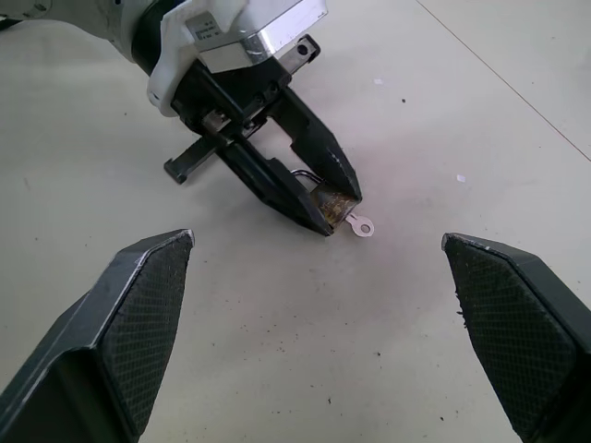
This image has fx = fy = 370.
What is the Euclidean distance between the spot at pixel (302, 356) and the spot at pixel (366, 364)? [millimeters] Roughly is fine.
30 millimetres.
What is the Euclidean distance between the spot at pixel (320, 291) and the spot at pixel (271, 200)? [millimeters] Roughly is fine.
53 millimetres.
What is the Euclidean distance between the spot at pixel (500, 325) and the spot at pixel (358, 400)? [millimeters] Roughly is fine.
101 millimetres.
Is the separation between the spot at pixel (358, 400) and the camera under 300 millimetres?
Yes.
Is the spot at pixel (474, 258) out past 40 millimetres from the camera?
Yes.
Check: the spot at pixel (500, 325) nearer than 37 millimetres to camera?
No.
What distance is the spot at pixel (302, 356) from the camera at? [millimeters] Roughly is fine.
168 millimetres.
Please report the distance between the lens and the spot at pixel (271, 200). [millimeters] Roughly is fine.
184 millimetres.
